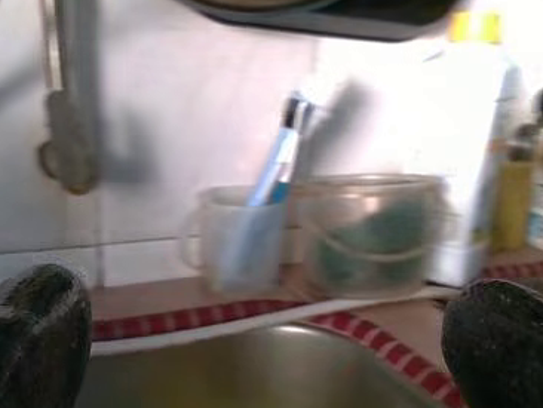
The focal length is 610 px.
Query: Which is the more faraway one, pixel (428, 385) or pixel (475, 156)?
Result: pixel (475, 156)
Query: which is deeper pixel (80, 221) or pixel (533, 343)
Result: pixel (80, 221)
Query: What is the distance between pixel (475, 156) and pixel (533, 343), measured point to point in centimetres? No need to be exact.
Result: 45
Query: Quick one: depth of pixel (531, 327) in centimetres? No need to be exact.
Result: 8
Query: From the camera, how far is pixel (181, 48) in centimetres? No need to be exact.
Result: 47
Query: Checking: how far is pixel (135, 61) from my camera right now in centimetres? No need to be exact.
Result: 46
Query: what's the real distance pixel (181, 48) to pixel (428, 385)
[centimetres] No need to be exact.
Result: 31
